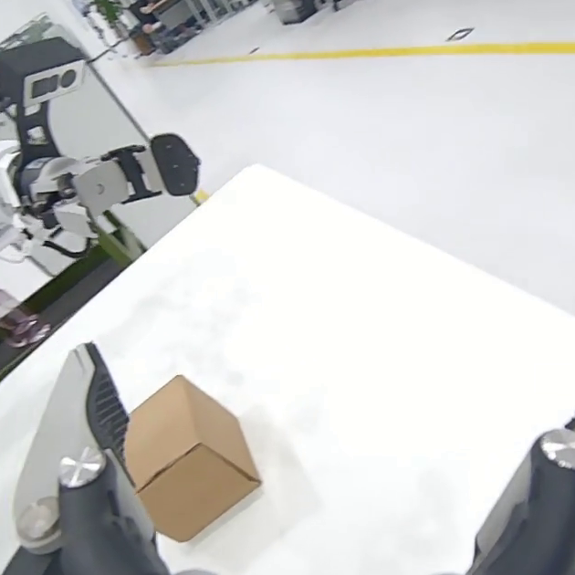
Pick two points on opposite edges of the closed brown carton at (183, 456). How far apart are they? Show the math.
Physical size: about 11.2 cm
Edge pixels: (142, 403), (226, 511)
Apparent size = sqrt((226 - 142)^2 + (511 - 403)^2) = 137 px
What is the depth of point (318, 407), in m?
0.38
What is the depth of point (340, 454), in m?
0.34
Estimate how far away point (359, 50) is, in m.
2.60
